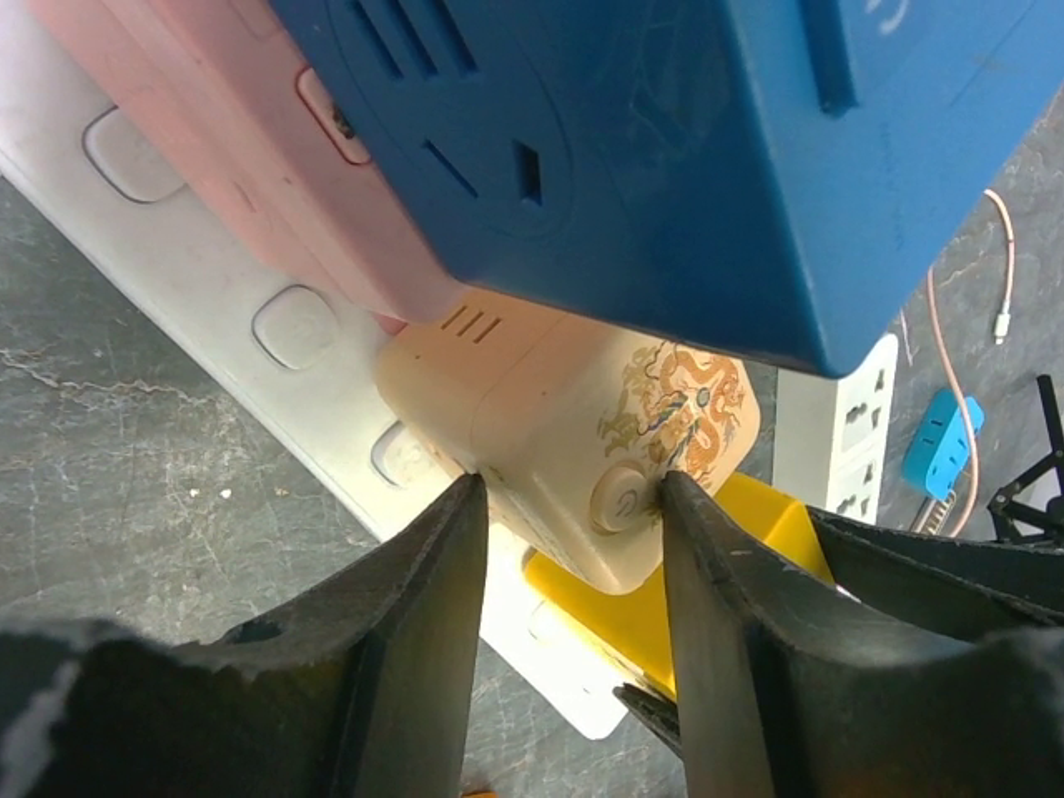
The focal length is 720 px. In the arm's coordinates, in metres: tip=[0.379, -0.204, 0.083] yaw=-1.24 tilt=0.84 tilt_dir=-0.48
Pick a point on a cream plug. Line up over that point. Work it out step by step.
Cream plug: at (562, 408)
Going straight down, the gripper lands at: (570, 491)
Gap right in the image ≈ -0.012 m
Gap up in the image ≈ 0.025 m
Image right, in the arm's axes = (cos(yaw), sin(yaw)) = (cos(-1.24), sin(-1.24)) = (0.325, -0.946)
Image up, in the arm's axes = (-sin(yaw), cos(yaw)) = (0.946, 0.325)
Move = gap right · image right + gap up · image up = -0.012 · (0.325, -0.946) + 0.025 · (0.946, 0.325) = (0.020, 0.019) m
Target = tip + move = (0.379, -0.204) + (0.020, 0.019) = (0.399, -0.185) m
Length of the move = √(0.020² + 0.019²) = 0.028 m
Lined up to begin with (within 0.02 m)? 0.028 ≥ 0.02, so no
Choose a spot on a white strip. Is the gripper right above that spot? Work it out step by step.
White strip: at (182, 265)
Going straight down, the gripper lands at: (570, 491)
Gap right in the image ≈ -0.056 m
Gap up in the image ≈ 0.047 m
Image right, in the arm's axes = (cos(yaw), sin(yaw)) = (cos(-1.24), sin(-1.24)) = (0.325, -0.946)
Image up, in the arm's axes = (-sin(yaw), cos(yaw)) = (0.946, 0.325)
Move = gap right · image right + gap up · image up = -0.056 · (0.325, -0.946) + 0.047 · (0.946, 0.325) = (0.026, 0.068) m
Target = tip + move = (0.379, -0.204) + (0.026, 0.068) = (0.405, -0.136) m
Length of the move = √(0.026² + 0.068²) = 0.073 m
Lined up (within 0.02 m)? 0.073 ≥ 0.02, so no
